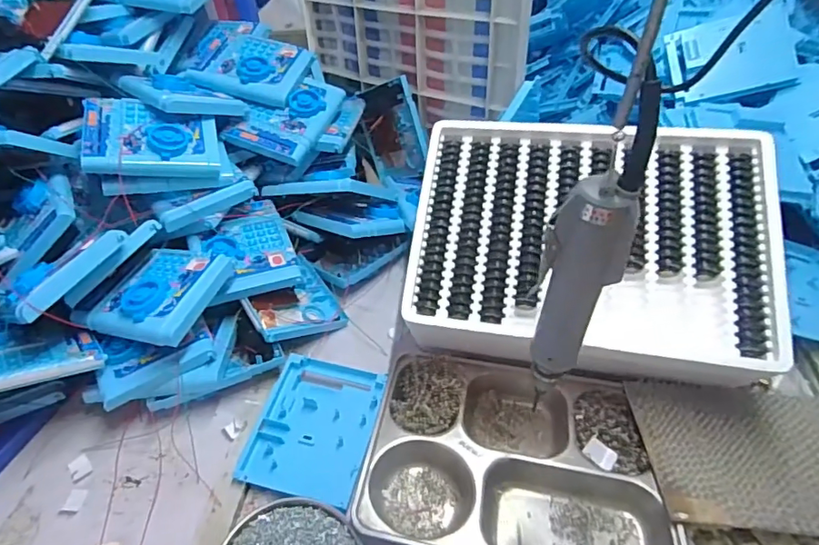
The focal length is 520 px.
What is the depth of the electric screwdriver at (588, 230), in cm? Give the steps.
Edges: (652, 63), (541, 394)
Actual span parallel to the image plane ≈ 23.2 cm
Span in pixels = √((652 − 541)² + (394 − 63)²) = 349 px
Distance from the camera = focal length × actual span ÷ span in pixels = 520 × 23.2 ÷ 349 = 34.6 cm
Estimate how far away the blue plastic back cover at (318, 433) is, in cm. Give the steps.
Edges: (328, 362), (291, 496)
Actual span parallel to the image plane ≈ 15.3 cm
Span in pixels = √((328 − 291)² + (496 − 362)²) = 139 px
Distance from the camera = focal length × actual span ÷ span in pixels = 520 × 15.3 ÷ 139 = 57.2 cm
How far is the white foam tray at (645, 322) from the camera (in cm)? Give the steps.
Edges: (408, 255), (785, 269)
Actual span parallel to the image plane ≈ 41.1 cm
Span in pixels = √((785 − 408)² + (269 − 255)²) = 377 px
Distance from the camera = focal length × actual span ÷ span in pixels = 520 × 41.1 ÷ 377 = 56.7 cm
